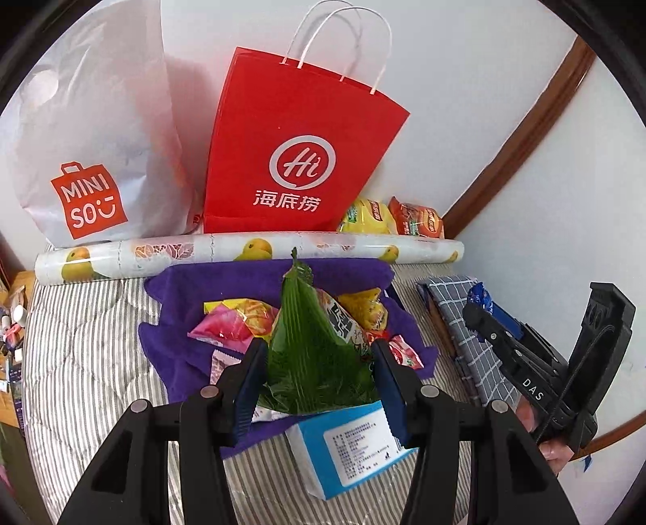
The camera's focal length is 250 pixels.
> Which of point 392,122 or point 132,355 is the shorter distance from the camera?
Point 132,355
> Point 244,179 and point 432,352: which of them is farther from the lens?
Point 432,352
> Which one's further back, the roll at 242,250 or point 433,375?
Point 433,375
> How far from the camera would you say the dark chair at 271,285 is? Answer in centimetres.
No dark chair in this image
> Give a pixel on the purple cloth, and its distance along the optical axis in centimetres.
181,290, 26 centimetres
